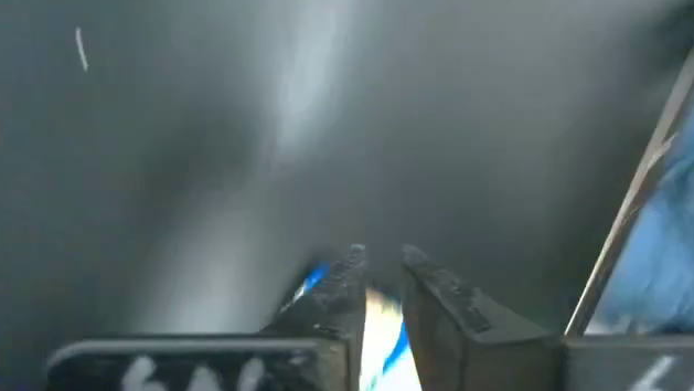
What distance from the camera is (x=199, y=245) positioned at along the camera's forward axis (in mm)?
195

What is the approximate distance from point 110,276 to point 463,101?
0.227 metres

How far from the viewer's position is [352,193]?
218 mm

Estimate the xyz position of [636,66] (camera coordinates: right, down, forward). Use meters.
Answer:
(0.223, -0.099, 0.271)

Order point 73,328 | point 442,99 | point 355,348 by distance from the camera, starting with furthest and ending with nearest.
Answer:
point 442,99
point 73,328
point 355,348

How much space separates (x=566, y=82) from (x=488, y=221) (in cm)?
11.5

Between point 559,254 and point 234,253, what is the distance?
25.1 cm

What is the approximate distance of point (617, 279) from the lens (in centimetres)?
29.9

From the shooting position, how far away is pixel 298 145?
20.2cm

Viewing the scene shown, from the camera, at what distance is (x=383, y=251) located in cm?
23.3

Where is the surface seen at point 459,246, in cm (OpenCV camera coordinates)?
(8.0, 3.6, 25.2)

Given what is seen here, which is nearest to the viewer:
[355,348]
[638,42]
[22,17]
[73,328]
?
[355,348]

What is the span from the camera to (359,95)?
20.7 cm

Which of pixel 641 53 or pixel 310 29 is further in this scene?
pixel 641 53

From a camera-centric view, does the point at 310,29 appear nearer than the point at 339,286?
No

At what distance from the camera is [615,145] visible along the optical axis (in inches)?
11.08

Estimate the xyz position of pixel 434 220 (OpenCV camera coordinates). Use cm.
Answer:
(5.9, 1.7, 24.0)

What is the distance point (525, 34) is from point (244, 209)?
8.36 inches

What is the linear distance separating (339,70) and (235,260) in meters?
0.122

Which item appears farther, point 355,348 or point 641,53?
point 641,53

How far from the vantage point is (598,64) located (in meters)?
0.260

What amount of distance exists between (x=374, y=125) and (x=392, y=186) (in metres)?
0.040

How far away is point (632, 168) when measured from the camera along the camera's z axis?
0.963 feet
